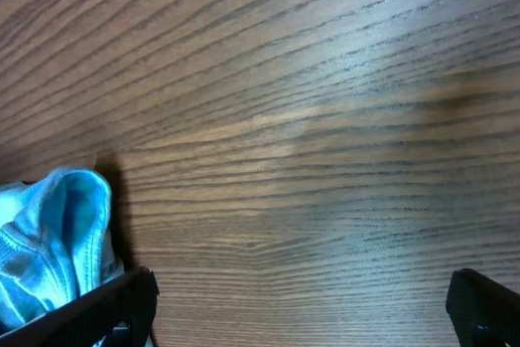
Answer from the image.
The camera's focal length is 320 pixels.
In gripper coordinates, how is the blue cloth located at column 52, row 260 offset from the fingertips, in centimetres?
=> The gripper should go 14.8 centimetres left, 5.8 centimetres down and 7.5 centimetres forward.
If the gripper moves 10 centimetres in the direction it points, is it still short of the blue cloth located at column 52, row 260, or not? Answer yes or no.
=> no
